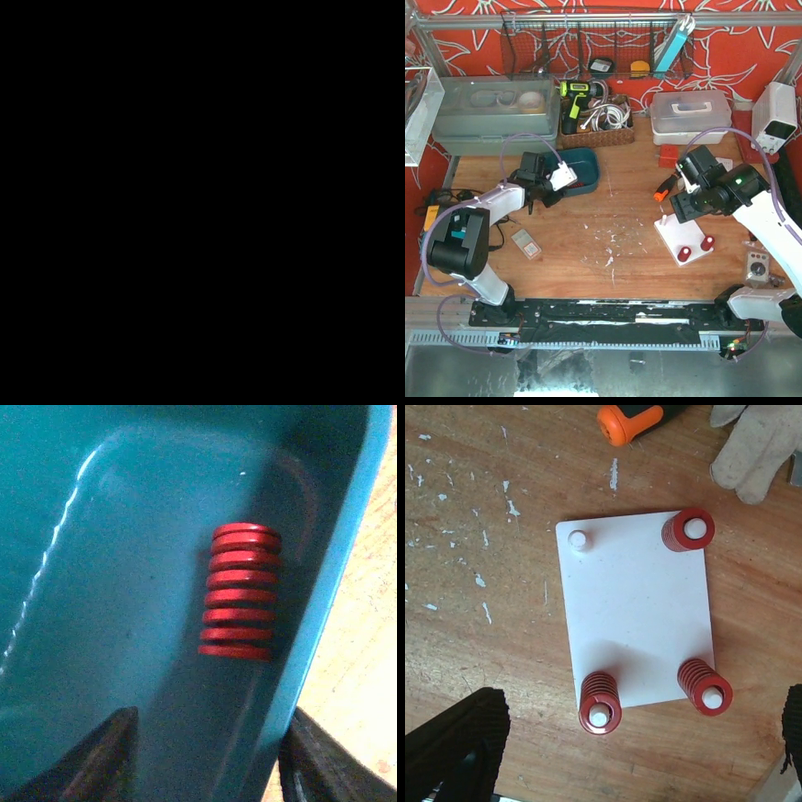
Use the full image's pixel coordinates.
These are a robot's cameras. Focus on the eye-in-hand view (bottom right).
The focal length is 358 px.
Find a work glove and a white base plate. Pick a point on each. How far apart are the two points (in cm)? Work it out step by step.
Work glove: at (793, 416), depth ≈ 27.5 cm
White base plate: at (637, 600), depth ≈ 29.8 cm
Difference across the image ≈ 18.8 cm
Depth difference = 29.8 - 27.5 = 2.3 cm
Distance = √(difference across the image² + depth difference²) = √(18.8² + 2.3²) = 18.9 cm
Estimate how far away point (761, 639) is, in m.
0.328
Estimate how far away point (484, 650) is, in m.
0.299
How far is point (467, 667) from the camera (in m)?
0.298
